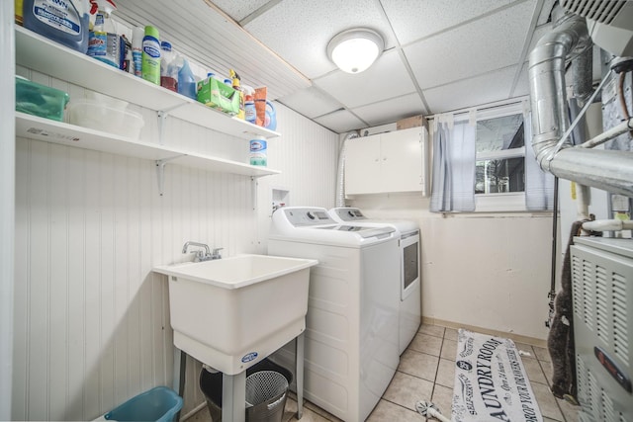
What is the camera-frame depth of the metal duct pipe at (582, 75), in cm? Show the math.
Edges: (582, 49), (582, 106)
Physical size across the line of sight ≈ 36.2 cm
Size in the image = 106 - 49 = 57 px
Focal length ≈ 240 px
Depth = focal length * physical size / size in the image = 240 * 36.2 / 57 = 152.4 cm
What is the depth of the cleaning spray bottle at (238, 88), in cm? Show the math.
Edges: (234, 70), (242, 119)
Physical size across the line of sight ≈ 32.1 cm
Size in the image = sqrt((242 - 234)^2 + (119 - 70)^2) = 50 px
Depth = focal length * physical size / size in the image = 240 * 32.1 / 50 = 154.1 cm
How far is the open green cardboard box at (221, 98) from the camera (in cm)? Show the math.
Edges: (197, 84), (240, 105)
Physical size across the line of sight ≈ 26.4 cm
Size in the image = sqrt((240 - 197)^2 + (105 - 84)^2) = 48 px
Depth = focal length * physical size / size in the image = 240 * 26.4 / 48 = 132.0 cm
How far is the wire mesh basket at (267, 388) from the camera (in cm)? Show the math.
Edges: (245, 387), (288, 387)
Physical size across the line of sight ≈ 27.4 cm
Size in the image = 288 - 245 = 43 px
Depth = focal length * physical size / size in the image = 240 * 27.4 / 43 = 152.9 cm
